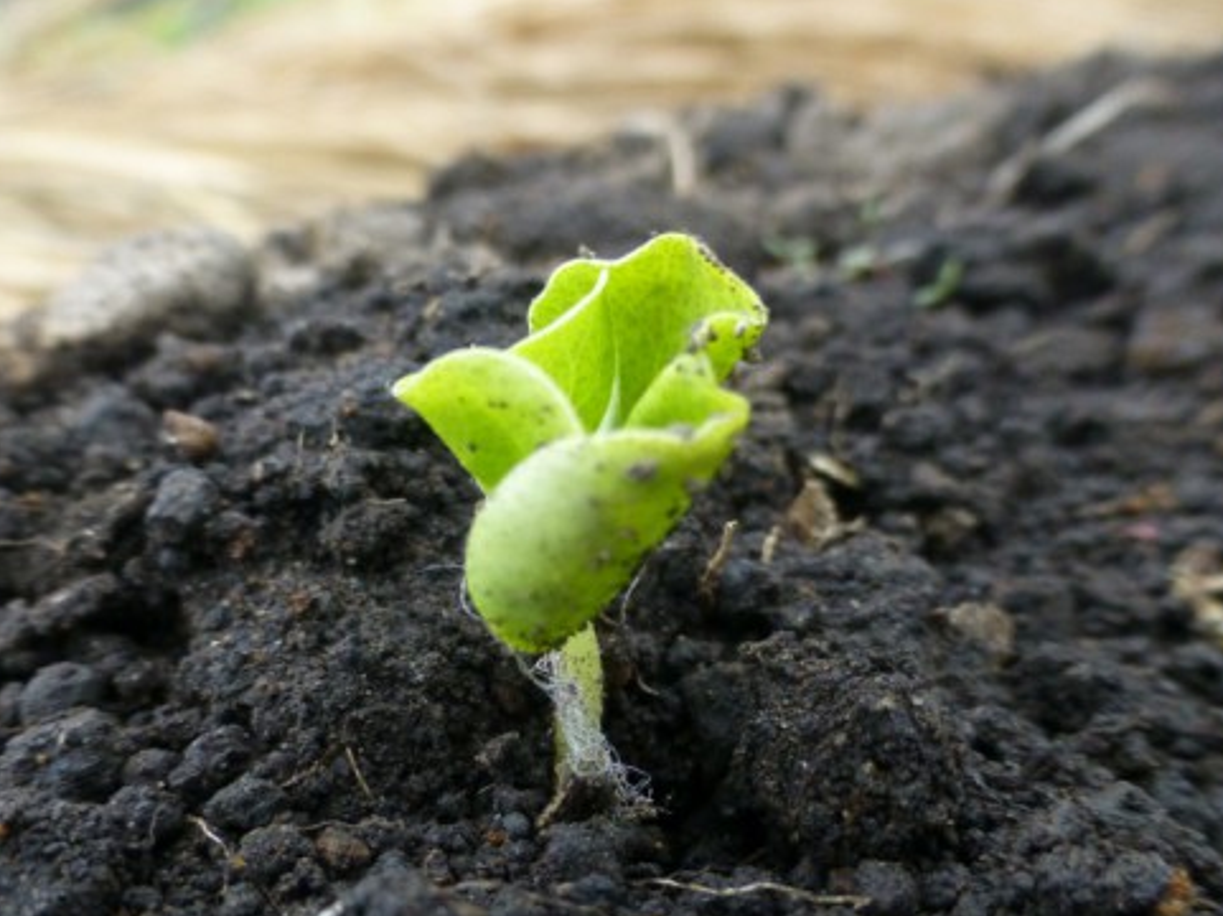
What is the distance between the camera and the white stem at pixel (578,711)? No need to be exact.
18 centimeters.
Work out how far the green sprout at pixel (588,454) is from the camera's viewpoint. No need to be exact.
16 centimeters.
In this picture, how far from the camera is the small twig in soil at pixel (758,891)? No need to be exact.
18 centimeters.
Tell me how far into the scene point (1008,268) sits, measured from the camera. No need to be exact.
27 centimeters.
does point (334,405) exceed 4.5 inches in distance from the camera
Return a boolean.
True
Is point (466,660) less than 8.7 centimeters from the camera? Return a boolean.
False
